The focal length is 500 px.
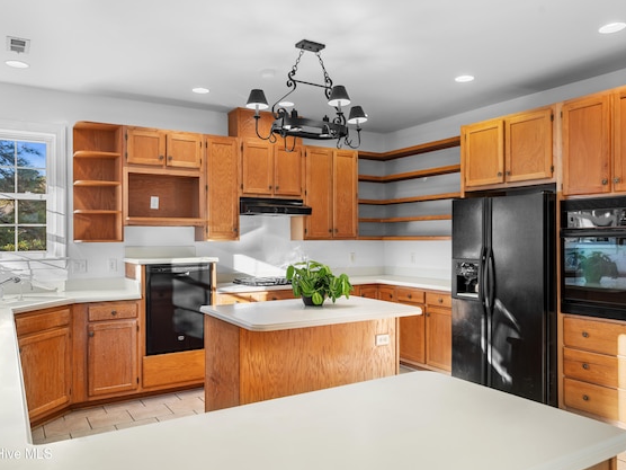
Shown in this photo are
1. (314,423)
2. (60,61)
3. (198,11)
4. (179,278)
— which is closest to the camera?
(314,423)

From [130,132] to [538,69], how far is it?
3.41 meters

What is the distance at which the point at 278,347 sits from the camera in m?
2.87

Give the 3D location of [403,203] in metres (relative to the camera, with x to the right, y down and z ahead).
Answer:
(1.08, -0.37, 5.93)

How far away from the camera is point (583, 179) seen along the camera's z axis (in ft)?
11.8

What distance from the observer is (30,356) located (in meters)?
3.53

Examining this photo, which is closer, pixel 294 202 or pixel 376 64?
pixel 376 64

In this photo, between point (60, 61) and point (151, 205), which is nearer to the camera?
point (60, 61)

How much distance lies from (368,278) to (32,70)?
3748mm

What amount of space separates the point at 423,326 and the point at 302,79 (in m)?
2.65

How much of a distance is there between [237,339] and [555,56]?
2983 mm

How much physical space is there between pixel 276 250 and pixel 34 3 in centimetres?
326

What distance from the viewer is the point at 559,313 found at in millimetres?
3698

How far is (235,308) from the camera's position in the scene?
3.10 m

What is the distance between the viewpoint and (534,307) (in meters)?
3.71

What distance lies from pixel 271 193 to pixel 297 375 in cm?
251

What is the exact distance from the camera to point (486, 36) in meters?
3.25

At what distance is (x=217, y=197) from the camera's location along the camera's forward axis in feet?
15.6

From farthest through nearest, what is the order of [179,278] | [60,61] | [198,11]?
[179,278] → [60,61] → [198,11]

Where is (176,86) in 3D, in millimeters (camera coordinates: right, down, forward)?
(-1172, -1273, 4262)

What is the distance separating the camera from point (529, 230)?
376 centimetres

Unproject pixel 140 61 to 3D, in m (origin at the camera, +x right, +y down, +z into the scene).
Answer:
(-1.28, -1.28, 3.67)

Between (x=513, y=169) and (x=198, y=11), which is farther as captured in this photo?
(x=513, y=169)
